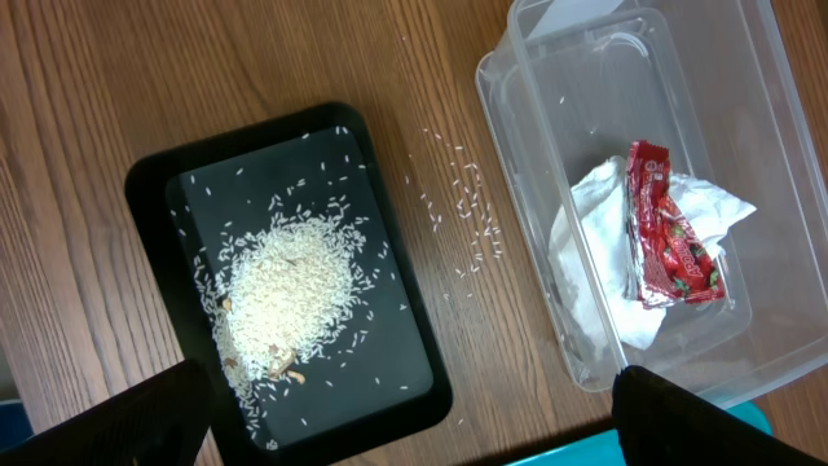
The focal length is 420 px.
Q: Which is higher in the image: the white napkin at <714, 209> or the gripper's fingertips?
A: the white napkin at <714, 209>
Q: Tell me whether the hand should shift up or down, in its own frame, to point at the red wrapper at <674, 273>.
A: down
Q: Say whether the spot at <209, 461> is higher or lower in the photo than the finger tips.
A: lower
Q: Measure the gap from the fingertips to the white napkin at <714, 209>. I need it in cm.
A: about 35.5cm
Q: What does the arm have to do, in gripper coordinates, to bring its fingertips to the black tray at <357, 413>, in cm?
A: left by 5.1cm, down by 23.1cm and forward by 19.1cm
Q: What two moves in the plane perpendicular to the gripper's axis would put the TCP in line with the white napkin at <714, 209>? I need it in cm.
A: right by 24.7cm and down by 6.0cm
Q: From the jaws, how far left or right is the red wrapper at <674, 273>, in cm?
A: right by 20.6cm
